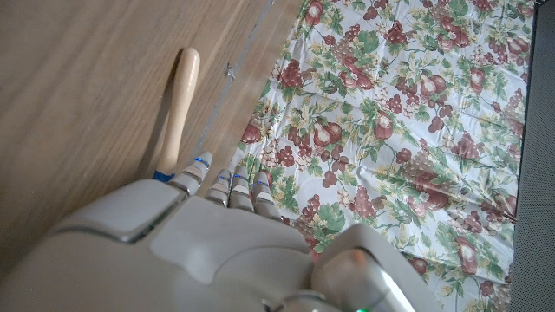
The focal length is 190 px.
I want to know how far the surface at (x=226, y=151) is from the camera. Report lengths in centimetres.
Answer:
around 44.2 centimetres
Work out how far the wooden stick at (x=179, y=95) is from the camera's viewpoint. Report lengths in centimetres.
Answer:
around 16.2 centimetres
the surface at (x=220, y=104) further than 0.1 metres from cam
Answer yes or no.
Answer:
yes
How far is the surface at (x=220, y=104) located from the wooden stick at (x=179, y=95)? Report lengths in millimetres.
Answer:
around 136 millimetres
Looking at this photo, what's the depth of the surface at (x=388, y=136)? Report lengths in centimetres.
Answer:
around 57.8 centimetres
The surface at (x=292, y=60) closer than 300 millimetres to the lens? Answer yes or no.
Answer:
no
